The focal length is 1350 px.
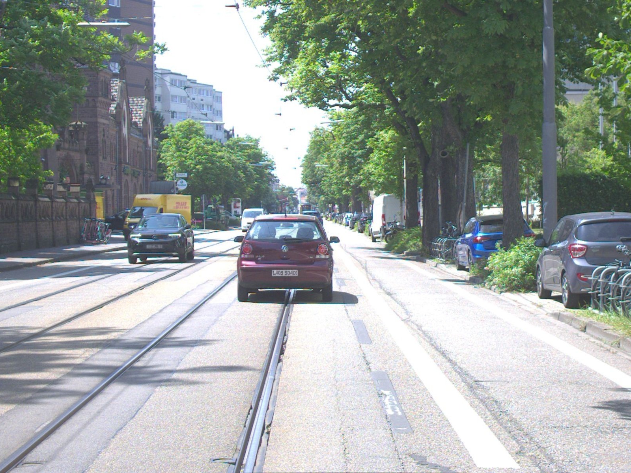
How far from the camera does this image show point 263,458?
8.36 m

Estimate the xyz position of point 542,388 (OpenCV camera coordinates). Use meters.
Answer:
(1.97, 1.32, 11.74)

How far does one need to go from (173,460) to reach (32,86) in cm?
4353

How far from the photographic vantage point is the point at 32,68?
163 ft

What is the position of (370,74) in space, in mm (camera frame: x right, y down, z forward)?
(2115, -6208, 52062)

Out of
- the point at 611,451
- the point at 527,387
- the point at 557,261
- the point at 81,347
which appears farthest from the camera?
the point at 557,261

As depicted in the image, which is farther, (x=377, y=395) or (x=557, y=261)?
(x=557, y=261)

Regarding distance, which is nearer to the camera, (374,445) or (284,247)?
(374,445)

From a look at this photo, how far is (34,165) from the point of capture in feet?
200

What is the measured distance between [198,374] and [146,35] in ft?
129

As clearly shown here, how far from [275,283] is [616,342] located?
7105mm

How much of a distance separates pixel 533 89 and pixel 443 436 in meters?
19.3

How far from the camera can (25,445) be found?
924cm

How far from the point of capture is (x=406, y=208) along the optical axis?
7001cm

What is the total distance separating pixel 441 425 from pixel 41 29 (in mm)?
42201

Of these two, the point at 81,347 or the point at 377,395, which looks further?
the point at 81,347

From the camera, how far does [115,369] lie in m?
13.3

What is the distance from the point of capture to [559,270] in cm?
2303

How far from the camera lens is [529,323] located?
18446mm

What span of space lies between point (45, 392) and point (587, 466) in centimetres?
523

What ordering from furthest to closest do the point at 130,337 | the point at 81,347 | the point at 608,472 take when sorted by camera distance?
1. the point at 130,337
2. the point at 81,347
3. the point at 608,472

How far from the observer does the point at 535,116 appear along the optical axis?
2823 cm

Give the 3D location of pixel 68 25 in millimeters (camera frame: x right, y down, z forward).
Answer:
(-9097, -7711, 49781)
